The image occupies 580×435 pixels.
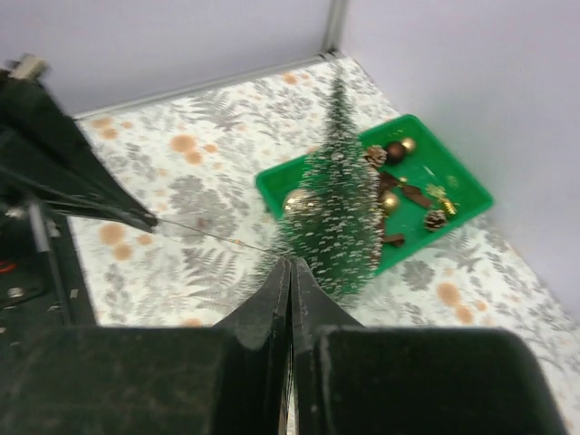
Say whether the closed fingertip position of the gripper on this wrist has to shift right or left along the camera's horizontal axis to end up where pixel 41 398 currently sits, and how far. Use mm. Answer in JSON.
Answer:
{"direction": "left", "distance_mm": 20}

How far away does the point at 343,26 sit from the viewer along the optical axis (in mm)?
872

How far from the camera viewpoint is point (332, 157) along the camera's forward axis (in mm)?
262

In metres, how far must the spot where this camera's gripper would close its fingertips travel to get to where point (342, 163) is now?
0.134

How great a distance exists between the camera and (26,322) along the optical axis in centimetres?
50.0

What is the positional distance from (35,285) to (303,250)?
0.457 m

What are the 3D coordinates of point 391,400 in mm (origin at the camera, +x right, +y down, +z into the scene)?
(8, 15, 30)

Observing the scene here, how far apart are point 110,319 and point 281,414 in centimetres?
53.1

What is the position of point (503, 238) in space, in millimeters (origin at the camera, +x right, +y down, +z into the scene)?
(403, 33, 676)

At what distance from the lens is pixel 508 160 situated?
2.003ft

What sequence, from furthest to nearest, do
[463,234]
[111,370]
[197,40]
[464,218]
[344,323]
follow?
[197,40] > [463,234] > [464,218] > [344,323] > [111,370]

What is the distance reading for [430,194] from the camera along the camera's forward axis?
27.45 inches

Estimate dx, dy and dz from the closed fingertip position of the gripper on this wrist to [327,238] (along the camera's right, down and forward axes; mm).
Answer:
(29, -6, 134)

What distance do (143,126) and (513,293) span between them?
761 millimetres

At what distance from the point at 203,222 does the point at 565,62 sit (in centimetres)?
58.6

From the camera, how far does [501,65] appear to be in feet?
1.831

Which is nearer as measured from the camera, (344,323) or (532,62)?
(344,323)

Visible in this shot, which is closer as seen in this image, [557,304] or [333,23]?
[557,304]

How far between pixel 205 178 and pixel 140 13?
32.9 cm

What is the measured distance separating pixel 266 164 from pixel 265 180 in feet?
0.297

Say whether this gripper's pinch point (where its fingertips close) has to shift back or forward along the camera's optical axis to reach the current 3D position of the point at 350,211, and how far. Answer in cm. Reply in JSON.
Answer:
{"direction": "forward", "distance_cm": 12.0}

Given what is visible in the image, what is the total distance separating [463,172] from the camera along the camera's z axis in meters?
0.667

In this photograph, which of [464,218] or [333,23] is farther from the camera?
[333,23]

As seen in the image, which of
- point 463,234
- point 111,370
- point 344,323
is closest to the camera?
point 111,370

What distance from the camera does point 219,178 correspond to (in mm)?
664

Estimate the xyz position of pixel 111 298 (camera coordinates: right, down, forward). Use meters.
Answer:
(-0.275, 0.117, 0.534)

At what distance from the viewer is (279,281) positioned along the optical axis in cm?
11.2
